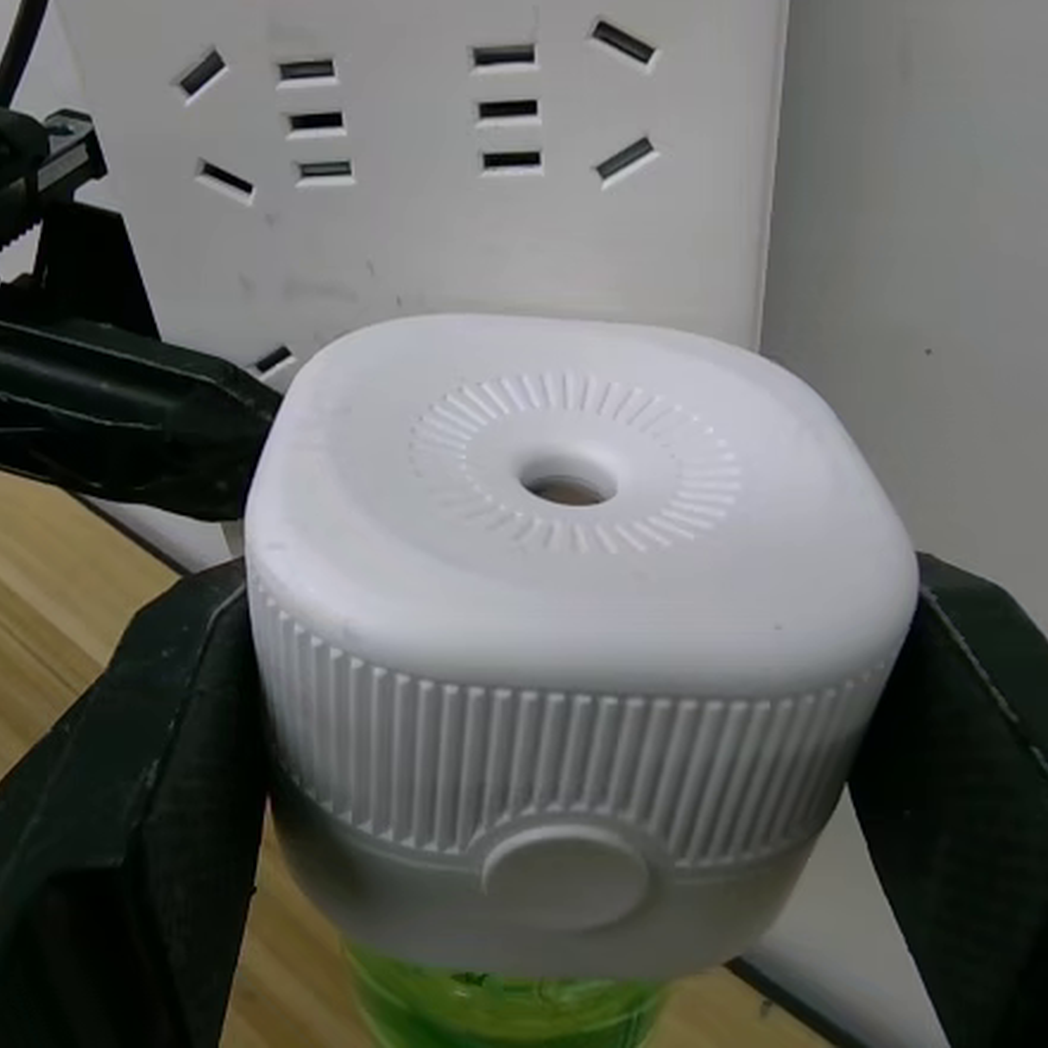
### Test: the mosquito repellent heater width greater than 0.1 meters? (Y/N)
N

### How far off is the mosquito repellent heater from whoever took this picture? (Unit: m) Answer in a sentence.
I'd estimate 0.068 meters.

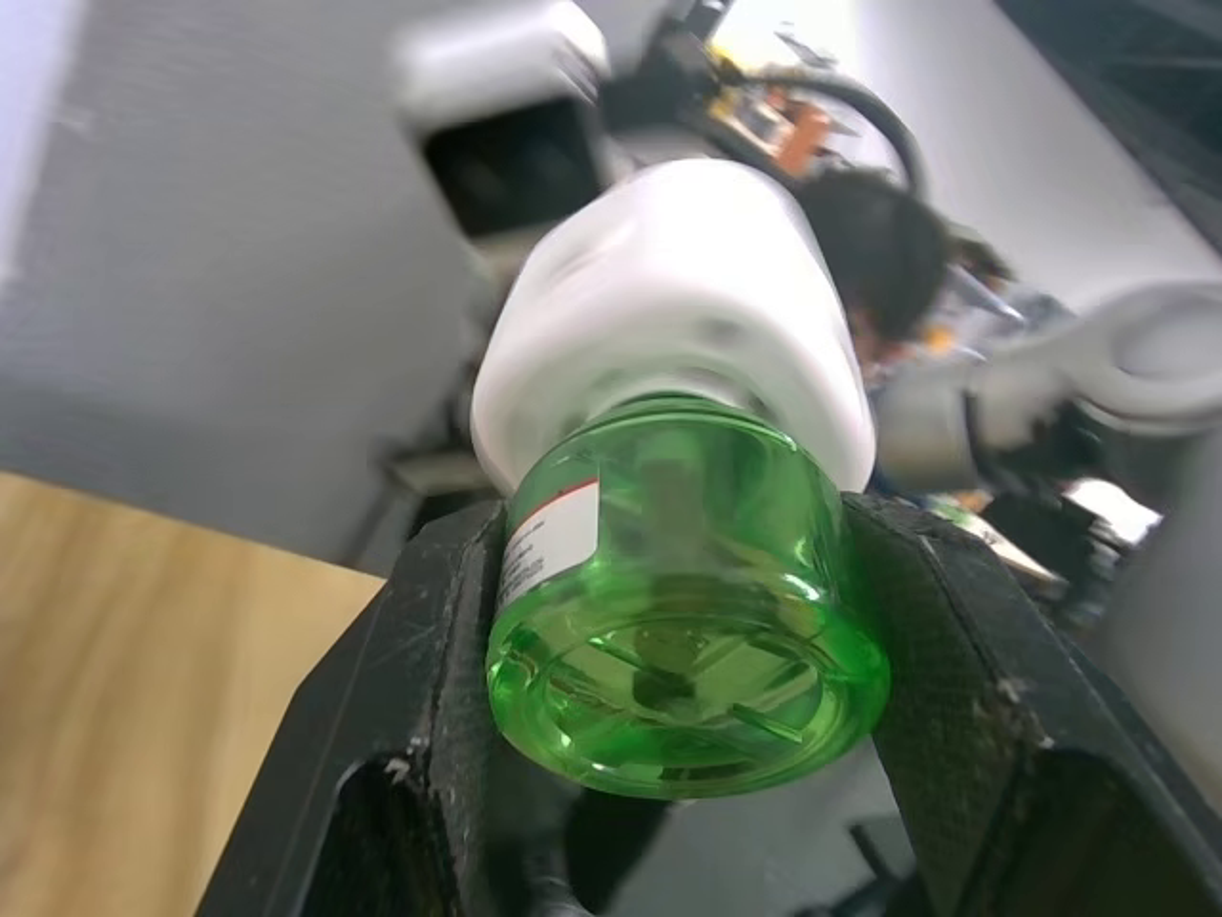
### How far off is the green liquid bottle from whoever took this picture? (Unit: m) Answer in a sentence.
I'd estimate 0.070 meters.

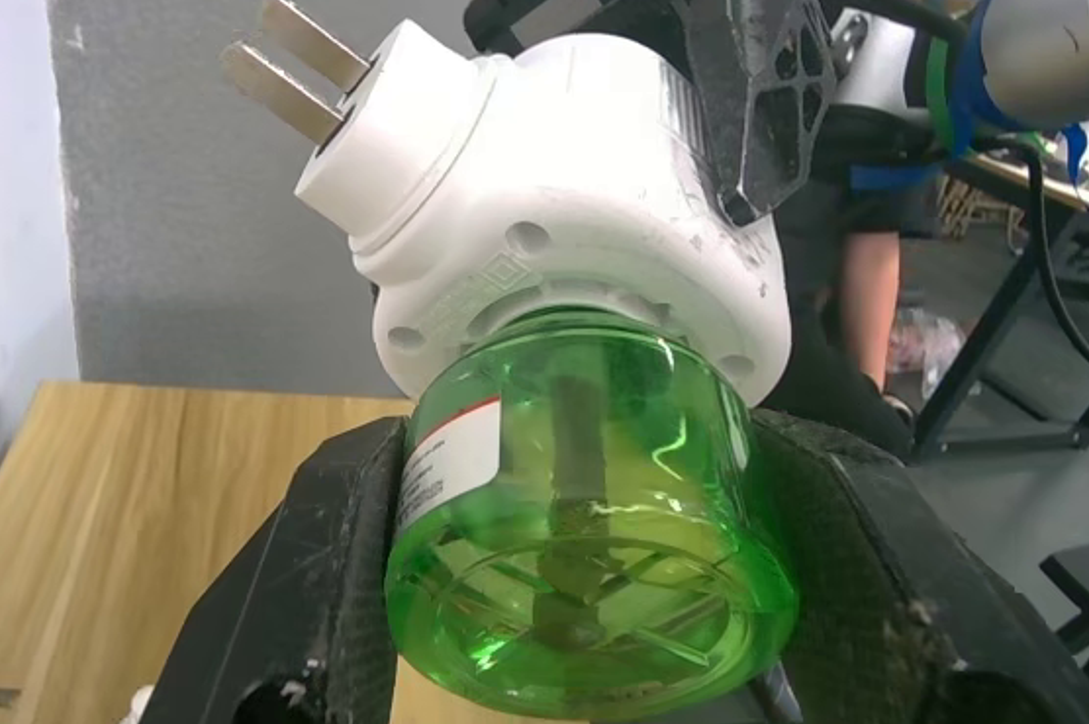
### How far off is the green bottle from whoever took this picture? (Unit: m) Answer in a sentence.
I'd estimate 0.069 meters.

